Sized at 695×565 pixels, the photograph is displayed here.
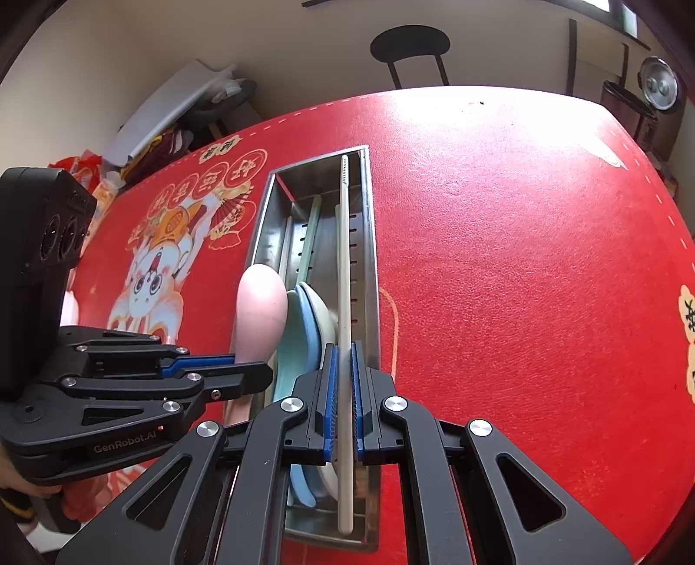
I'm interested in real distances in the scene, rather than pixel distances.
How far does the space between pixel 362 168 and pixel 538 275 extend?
0.509ft

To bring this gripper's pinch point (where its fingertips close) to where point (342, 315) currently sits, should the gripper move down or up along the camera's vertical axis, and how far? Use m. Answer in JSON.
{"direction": "up", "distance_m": 0.024}

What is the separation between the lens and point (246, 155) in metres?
0.352

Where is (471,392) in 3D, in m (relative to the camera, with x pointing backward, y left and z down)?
(-0.141, -0.078, 0.062)

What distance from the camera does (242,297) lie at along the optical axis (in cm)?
14.5

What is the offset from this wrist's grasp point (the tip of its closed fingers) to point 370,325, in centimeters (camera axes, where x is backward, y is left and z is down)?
(-0.9, -1.3, -1.8)

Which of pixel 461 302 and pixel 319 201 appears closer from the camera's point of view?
pixel 461 302

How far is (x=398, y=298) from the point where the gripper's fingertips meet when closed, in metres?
0.072

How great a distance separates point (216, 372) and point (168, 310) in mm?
191

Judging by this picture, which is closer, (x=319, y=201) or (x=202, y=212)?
(x=319, y=201)

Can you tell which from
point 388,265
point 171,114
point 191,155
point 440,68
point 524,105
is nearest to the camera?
point 388,265

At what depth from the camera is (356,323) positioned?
7.21 inches

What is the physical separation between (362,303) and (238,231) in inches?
6.57

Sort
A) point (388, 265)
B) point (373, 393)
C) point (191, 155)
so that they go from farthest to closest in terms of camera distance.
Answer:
point (191, 155), point (388, 265), point (373, 393)

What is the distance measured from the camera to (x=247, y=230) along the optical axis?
26.6 centimetres

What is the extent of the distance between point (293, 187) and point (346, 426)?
0.215 meters

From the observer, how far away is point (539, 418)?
0.117 m

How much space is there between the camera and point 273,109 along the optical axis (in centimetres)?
97.7

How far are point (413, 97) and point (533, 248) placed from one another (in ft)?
0.918

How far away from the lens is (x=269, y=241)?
21.0cm

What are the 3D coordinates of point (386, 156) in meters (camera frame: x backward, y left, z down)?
(-0.252, -0.046, -0.137)

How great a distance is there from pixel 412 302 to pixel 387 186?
117 millimetres

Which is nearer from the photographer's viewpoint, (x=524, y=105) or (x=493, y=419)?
(x=493, y=419)

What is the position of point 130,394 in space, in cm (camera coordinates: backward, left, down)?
(-7.4, 8.2, 4.1)

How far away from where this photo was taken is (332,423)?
7.6 centimetres

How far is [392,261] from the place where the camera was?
197 mm

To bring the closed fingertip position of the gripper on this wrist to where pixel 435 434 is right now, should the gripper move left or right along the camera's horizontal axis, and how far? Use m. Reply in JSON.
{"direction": "right", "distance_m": 0.024}
